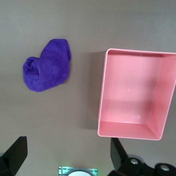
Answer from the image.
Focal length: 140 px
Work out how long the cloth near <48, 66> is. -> about 0.223 meters
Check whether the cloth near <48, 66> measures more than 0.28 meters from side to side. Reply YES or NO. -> NO
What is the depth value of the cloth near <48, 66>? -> about 0.542 meters
